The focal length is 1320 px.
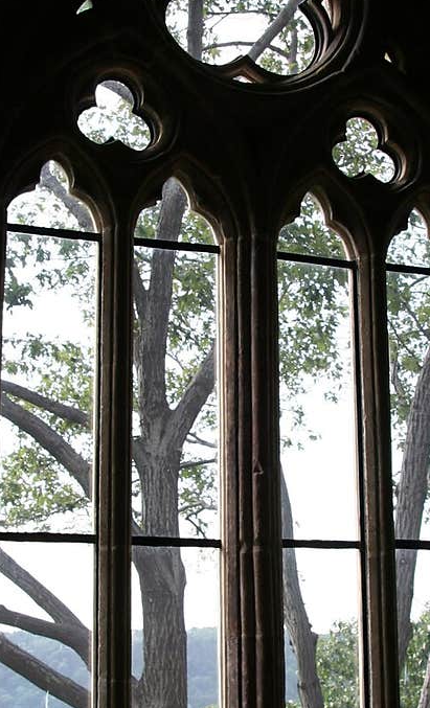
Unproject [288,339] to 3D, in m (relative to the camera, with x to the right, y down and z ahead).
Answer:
(0.24, -0.05, 4.31)

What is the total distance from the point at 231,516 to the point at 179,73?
144 cm

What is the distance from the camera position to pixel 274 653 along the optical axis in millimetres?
3899

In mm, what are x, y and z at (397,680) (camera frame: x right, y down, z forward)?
(567, 1017, 4043)

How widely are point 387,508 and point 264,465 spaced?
457 millimetres

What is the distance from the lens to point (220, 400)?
4123mm

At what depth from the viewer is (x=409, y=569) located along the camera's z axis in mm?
4259

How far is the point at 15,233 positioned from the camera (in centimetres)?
410

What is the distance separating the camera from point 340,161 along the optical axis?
179 inches

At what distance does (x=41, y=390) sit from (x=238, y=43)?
144 cm

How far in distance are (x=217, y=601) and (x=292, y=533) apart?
0.34 meters

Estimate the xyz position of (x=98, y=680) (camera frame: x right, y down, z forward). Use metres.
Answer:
(-0.34, 0.94, 3.77)

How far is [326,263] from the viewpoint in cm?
442

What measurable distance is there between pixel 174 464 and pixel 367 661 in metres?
0.87

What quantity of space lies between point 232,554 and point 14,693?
0.77 meters

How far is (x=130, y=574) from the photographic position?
152 inches

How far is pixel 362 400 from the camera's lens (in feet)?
14.1

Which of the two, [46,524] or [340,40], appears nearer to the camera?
[46,524]

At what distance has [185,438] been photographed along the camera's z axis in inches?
160
